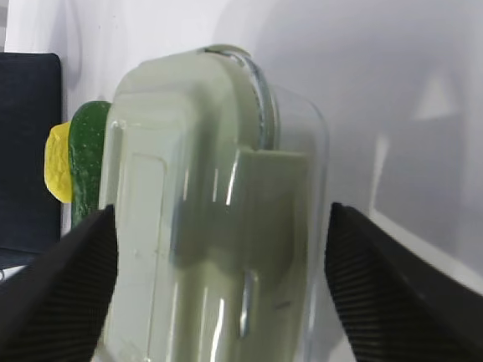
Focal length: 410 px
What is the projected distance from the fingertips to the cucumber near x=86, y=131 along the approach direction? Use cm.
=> Approx. 16.2 centimetres.
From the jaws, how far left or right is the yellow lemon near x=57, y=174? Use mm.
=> Left by 128 millimetres.
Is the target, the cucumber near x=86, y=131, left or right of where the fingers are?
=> Left.
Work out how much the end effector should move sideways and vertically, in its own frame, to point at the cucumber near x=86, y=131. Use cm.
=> Left by 8.8 centimetres, then down by 3.4 centimetres.
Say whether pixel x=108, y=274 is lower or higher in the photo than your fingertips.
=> Lower.
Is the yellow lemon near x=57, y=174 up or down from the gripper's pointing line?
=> Down.
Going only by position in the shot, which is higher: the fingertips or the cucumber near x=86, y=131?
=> The cucumber near x=86, y=131.
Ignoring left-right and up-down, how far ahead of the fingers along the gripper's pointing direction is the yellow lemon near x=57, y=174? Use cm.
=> Approx. 19.9 centimetres.
